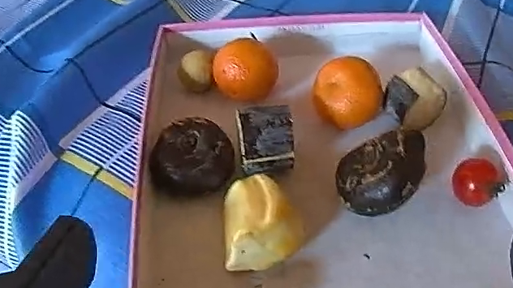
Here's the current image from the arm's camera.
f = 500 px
The dark round fruit at pixel (191, 161) stays where it is. Does the red tomato at pixel (475, 182) need to be moved left or right to reach it? Answer: left
Assess: is the dark round fruit at pixel (191, 161) too wide for a finger spread of 3 cm? Write 1 for yes and 0 for no. Answer: 1
